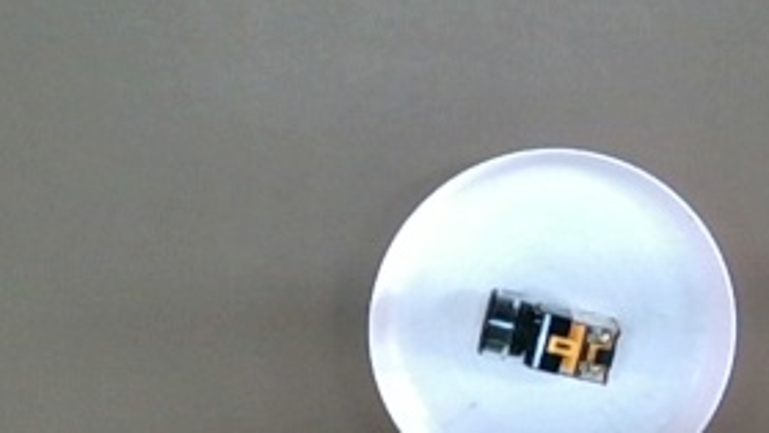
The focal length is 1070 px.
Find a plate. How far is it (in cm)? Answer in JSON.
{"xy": [549, 301], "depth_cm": 55.2}
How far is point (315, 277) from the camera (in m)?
0.55
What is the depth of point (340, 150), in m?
0.54
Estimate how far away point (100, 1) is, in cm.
52.8
